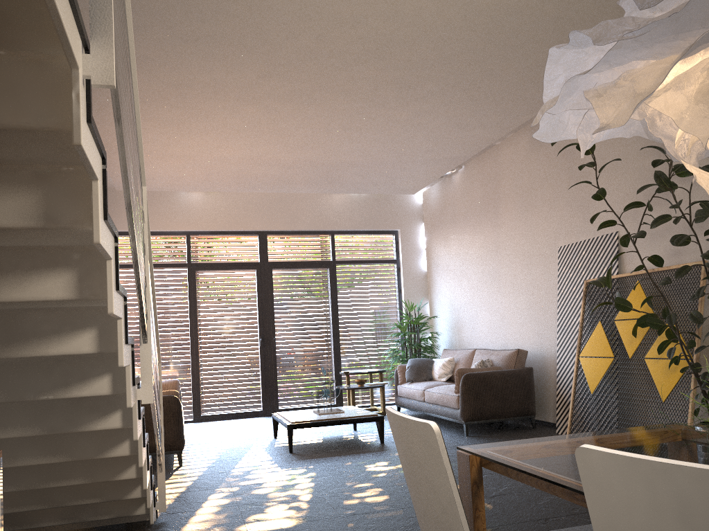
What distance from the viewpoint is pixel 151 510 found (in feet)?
12.1

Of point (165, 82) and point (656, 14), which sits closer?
point (656, 14)

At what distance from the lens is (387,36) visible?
15.7ft

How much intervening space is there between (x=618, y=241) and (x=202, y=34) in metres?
4.11

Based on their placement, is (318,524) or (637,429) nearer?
(637,429)

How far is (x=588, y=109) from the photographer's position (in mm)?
1802

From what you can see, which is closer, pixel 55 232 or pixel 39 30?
pixel 39 30

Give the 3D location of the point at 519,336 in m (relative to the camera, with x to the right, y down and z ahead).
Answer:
(2.04, 0.88, 7.57)

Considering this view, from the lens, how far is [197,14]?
4.33 metres

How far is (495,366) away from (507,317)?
41.0 inches

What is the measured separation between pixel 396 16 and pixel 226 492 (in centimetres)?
377

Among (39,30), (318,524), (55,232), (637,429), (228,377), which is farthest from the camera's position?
(228,377)

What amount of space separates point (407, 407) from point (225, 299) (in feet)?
10.9

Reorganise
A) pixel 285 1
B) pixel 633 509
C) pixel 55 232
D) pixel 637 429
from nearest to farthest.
pixel 633 509
pixel 55 232
pixel 637 429
pixel 285 1

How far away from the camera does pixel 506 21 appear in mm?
4656

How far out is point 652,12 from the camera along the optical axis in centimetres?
157

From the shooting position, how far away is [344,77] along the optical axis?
17.9 ft

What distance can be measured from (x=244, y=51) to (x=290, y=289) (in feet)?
17.6

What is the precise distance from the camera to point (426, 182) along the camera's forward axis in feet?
30.6

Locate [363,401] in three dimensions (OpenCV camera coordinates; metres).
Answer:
(0.15, 2.23, 9.93)

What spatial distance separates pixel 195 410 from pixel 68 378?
7070 mm

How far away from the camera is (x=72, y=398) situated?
265cm

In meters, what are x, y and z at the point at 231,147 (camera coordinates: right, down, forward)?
(-1.42, -1.36, 7.21)
